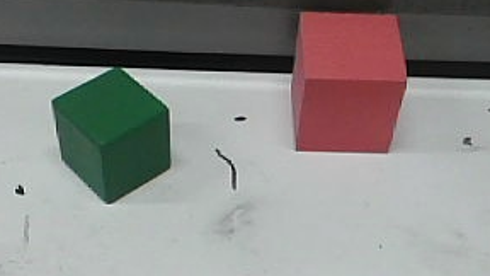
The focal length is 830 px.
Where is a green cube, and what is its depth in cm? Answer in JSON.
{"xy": [109, 120], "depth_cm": 45.6}
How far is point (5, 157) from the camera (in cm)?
50.1
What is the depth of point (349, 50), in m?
0.482
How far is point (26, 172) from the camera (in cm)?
49.5
